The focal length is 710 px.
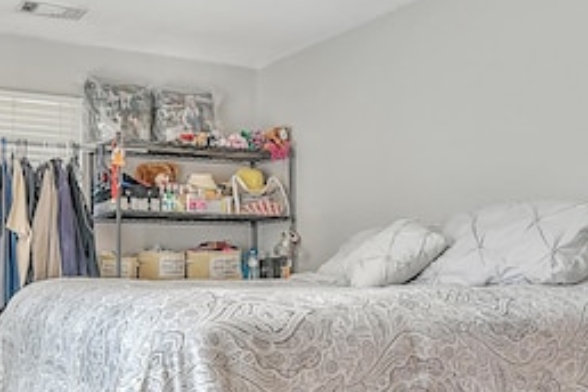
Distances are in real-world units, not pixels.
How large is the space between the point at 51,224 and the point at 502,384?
242cm

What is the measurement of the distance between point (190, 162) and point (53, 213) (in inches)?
48.3

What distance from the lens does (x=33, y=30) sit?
3921 mm

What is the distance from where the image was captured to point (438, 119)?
363cm

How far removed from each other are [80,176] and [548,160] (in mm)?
2362

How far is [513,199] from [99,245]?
2.27 meters

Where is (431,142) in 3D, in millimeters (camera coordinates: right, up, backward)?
(621, 243, -3650)

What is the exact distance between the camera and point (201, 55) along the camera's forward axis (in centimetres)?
464

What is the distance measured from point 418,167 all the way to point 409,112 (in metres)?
0.29

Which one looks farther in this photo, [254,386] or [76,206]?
[76,206]

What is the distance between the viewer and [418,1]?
3.79 m

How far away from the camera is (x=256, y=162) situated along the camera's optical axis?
189 inches

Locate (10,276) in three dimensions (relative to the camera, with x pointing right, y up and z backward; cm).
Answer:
(-145, -41, -342)

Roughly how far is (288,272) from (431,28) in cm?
153

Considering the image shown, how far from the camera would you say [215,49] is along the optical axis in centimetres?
451

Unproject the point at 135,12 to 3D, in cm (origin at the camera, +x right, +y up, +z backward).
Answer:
(-85, 97, -375)

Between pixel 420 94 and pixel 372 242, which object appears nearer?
pixel 372 242

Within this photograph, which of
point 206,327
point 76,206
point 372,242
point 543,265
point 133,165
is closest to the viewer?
point 206,327

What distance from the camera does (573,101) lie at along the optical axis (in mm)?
3105

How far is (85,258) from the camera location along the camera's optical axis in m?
3.64

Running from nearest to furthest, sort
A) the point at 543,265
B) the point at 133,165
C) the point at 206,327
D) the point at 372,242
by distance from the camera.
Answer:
the point at 206,327, the point at 543,265, the point at 372,242, the point at 133,165

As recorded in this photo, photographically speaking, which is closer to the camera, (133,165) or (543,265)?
(543,265)

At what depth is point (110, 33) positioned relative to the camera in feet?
13.4
